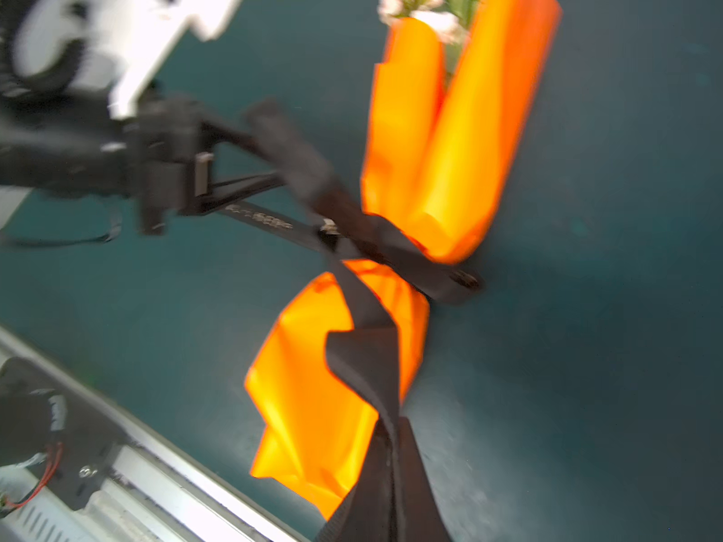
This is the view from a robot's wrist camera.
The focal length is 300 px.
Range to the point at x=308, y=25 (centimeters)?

48.1

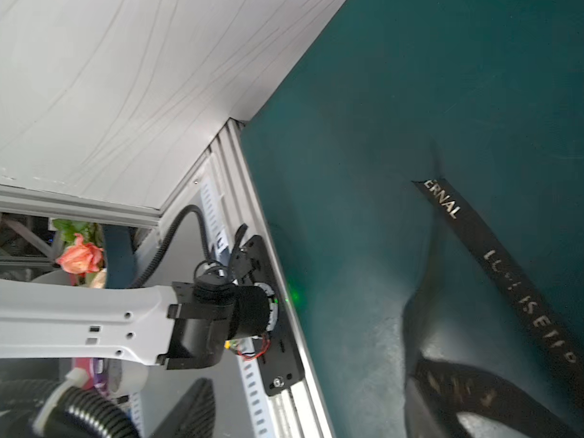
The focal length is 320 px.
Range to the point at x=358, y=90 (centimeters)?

40.4

